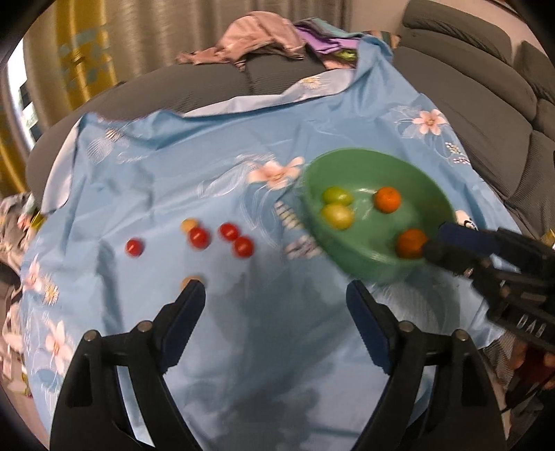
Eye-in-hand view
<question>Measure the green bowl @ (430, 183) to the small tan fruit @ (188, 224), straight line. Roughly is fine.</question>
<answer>357 mm</answer>
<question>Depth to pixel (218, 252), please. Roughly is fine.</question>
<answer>275 mm</answer>
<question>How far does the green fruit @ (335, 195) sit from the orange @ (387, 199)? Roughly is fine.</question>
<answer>83 mm</answer>
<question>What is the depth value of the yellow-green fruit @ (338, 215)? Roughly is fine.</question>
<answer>274 mm</answer>
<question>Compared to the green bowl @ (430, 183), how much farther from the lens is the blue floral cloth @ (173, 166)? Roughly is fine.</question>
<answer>153 mm</answer>
